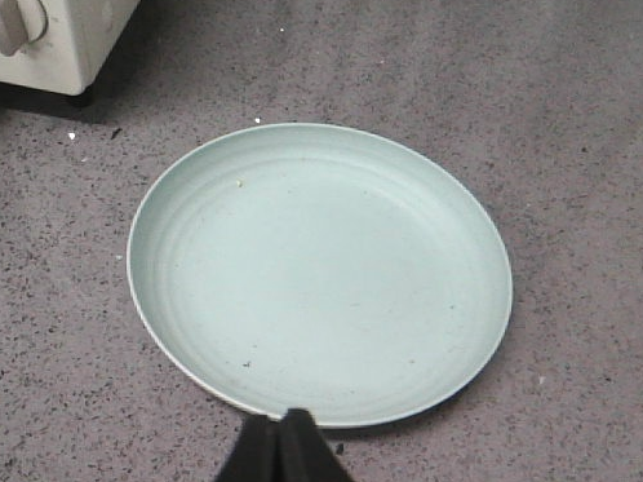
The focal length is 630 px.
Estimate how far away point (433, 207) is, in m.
0.385
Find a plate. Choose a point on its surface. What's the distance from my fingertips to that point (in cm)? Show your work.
Where the fingertips would meet: pixel (286, 459), depth ~ 11.7 cm
Plate: pixel (316, 269), depth ~ 35.9 cm
Ahead = object depth - fingertip depth = 35.9 - 11.7 = 24.2 cm
Right of the fingertips ~ 1.9 cm
Down from the fingertips ~ -4.2 cm
Total distance = sqrt(ahead**2 + right**2 + down**2) = sqrt(24.2**2 + 1.9**2 + (-4.2)**2) = 24.6 cm
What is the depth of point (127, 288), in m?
0.345
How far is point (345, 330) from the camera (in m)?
0.336
